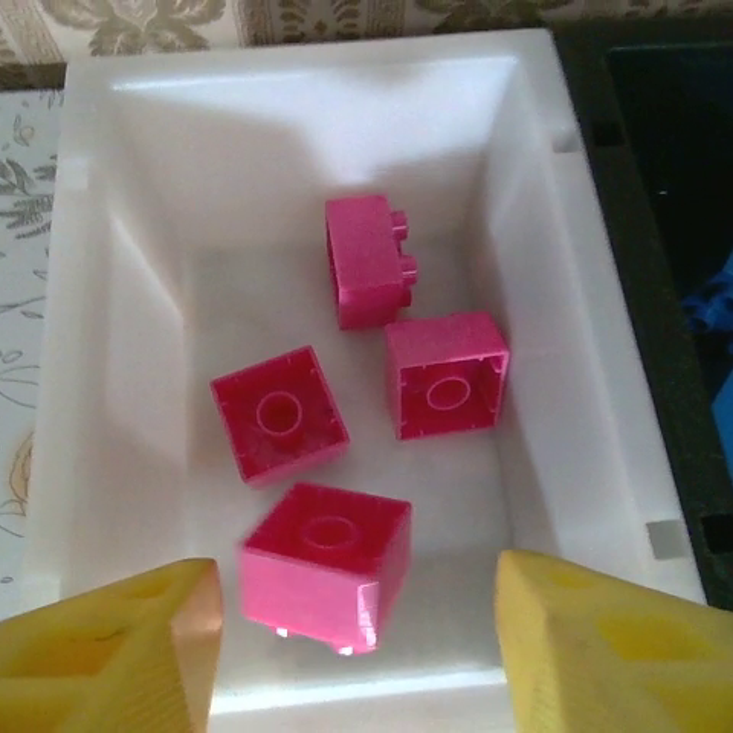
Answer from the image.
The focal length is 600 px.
The displacement from the fingertips to the white bin at pixel (x=113, y=336) in the end-effector frame is 5.5 cm to the left, 1.9 cm up and 5.5 cm forward.
